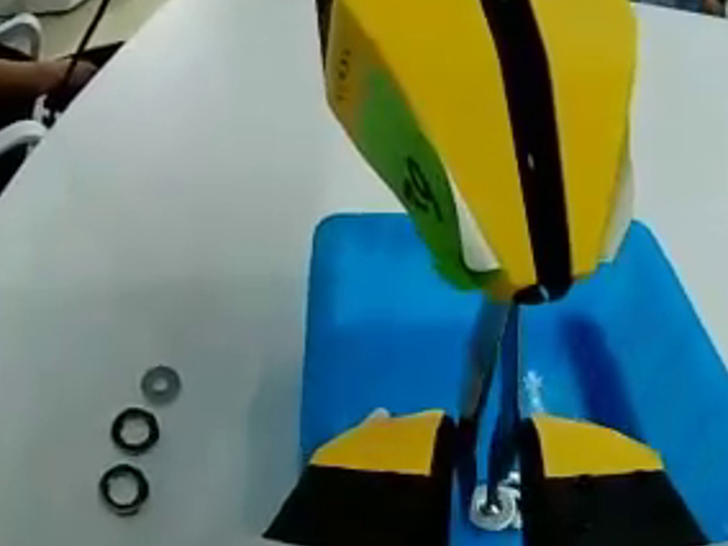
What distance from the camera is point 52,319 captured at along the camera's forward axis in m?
0.21

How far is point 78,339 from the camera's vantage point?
0.679ft

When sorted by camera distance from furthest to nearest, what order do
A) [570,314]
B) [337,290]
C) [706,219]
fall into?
[706,219] > [570,314] > [337,290]

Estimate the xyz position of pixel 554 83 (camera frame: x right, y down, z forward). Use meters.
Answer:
(0.030, -0.030, 0.077)

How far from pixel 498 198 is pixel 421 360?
0.14 m

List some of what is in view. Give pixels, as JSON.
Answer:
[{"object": "tweezers", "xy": [511, 372]}]

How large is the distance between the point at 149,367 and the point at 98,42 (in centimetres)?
263.5

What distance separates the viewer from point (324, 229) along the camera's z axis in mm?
180

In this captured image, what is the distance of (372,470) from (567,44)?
0.08m

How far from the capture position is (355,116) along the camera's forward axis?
3.54 inches

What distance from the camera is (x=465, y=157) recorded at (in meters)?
0.07

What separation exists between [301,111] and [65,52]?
2.54m

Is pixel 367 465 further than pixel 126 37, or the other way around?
pixel 126 37

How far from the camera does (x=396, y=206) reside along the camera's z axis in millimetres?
271

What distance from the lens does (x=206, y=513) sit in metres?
0.16

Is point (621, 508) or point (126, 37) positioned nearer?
point (621, 508)

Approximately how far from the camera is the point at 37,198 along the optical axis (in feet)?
0.89

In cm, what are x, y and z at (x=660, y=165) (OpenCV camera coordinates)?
(18.9, -6.6, 30.5)
